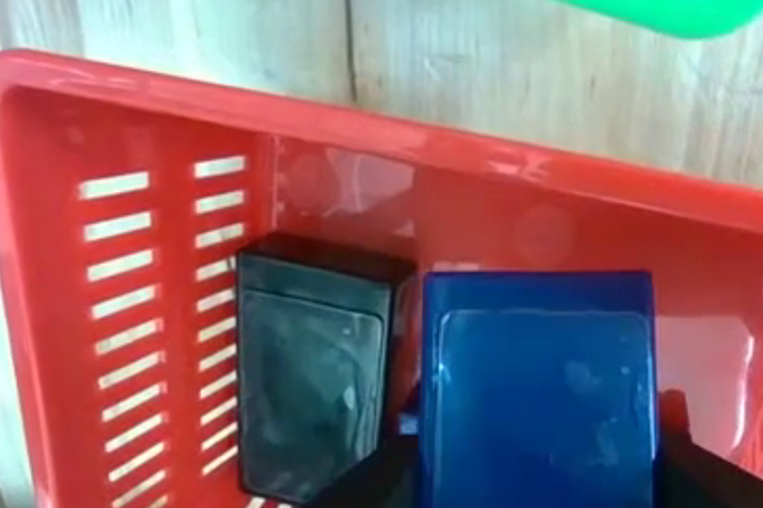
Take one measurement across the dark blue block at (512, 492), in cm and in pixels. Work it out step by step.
Physical size ≈ 3.2 cm
Edges: (421, 492), (653, 492)
Apparent size = 653 − 421 = 232 px
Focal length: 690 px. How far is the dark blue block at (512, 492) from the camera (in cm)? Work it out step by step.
Depth = focal length × physical size / apparent size = 690 × 3.2 / 232 = 9.5 cm
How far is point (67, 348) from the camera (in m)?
0.114
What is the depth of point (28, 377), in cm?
11.0
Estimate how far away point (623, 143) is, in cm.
13.3
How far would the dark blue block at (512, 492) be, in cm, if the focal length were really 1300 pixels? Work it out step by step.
Depth = focal length × physical size / apparent size = 1300 × 3.2 / 232 = 17.9 cm
